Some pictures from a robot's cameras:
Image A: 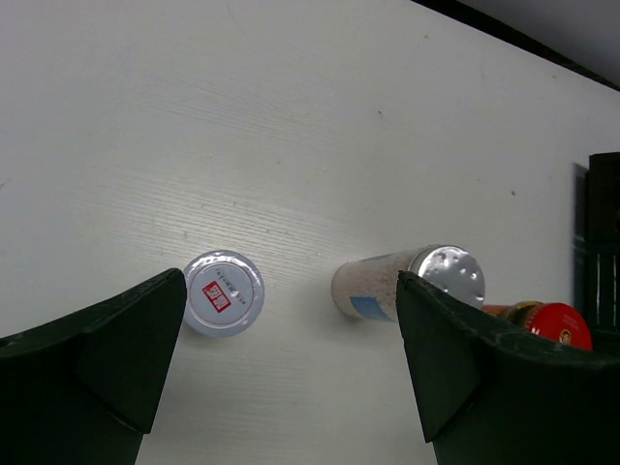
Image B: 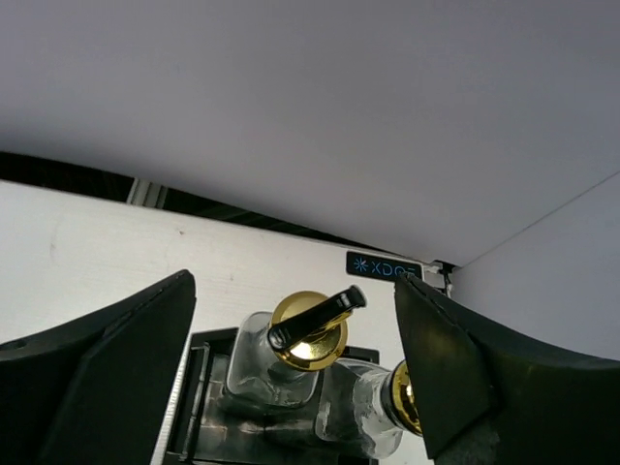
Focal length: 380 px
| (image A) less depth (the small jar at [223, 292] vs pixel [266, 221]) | small jar at [223, 292] |
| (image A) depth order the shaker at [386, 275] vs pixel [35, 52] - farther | pixel [35, 52] |
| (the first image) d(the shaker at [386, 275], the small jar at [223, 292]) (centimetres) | 12 |
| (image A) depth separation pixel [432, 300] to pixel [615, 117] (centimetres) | 47 |
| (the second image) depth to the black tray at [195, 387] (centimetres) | 34 |
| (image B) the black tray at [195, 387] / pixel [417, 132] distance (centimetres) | 31 |
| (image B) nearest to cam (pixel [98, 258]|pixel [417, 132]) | pixel [417, 132] |
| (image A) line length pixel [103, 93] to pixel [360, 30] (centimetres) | 30 |
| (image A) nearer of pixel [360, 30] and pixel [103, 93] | pixel [103, 93] |
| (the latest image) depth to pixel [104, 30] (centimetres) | 29 |
